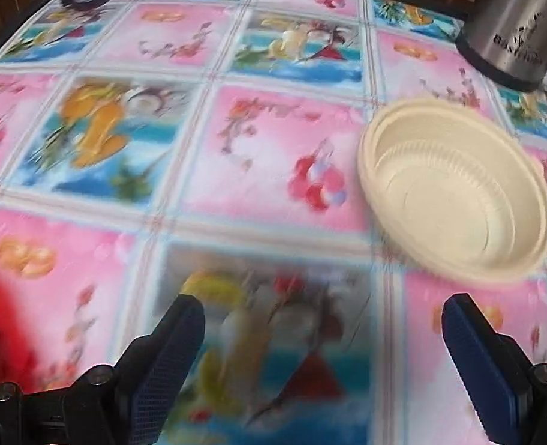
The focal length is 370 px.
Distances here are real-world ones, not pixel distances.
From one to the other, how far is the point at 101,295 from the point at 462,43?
452mm

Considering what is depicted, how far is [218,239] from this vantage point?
0.224 m

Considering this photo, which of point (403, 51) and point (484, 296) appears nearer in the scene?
point (484, 296)

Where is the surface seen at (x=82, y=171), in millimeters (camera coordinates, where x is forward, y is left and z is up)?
(243, 140, 34)

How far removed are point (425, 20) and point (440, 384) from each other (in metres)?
0.444

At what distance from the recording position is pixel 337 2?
0.402 meters

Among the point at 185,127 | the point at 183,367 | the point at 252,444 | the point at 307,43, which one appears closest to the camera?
the point at 183,367

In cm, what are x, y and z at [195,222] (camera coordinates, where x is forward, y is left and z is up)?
(22.9, 4.9, 0.0)

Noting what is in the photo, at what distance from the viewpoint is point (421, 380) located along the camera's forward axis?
0.186m

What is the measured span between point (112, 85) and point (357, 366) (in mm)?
293

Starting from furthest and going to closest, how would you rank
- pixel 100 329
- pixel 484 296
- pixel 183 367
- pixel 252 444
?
pixel 484 296
pixel 100 329
pixel 252 444
pixel 183 367

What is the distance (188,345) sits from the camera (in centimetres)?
10.4

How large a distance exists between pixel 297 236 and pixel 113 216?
120mm

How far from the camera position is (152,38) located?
0.335 metres

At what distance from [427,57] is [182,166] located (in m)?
0.295

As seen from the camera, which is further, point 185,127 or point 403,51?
point 403,51

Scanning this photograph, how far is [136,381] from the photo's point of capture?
77 millimetres

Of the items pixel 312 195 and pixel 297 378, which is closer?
pixel 297 378

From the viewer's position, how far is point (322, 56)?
0.336m

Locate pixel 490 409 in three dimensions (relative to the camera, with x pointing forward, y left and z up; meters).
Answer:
(0.070, -0.050, -0.047)

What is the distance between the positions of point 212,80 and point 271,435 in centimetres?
27.1

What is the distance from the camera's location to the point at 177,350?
0.096m

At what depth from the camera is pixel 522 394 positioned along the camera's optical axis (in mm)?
62
